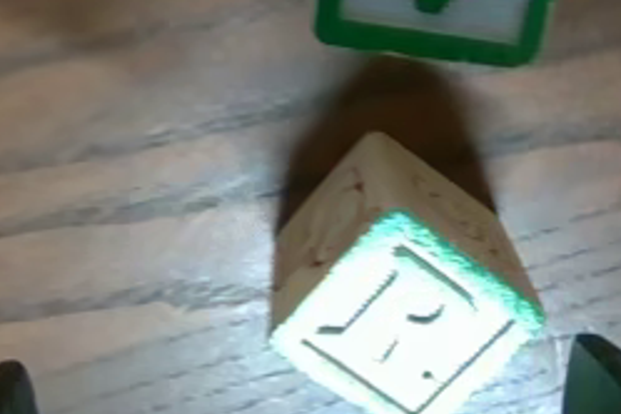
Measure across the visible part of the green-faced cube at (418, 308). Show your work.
True span ~ 4.0 cm
Edges: (300, 211), (497, 373)
Span in the image = sqrt((497 - 300)**2 + (373 - 211)**2) = 255 px
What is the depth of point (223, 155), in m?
0.141
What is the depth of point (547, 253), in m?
0.146
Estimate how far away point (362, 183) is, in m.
0.123
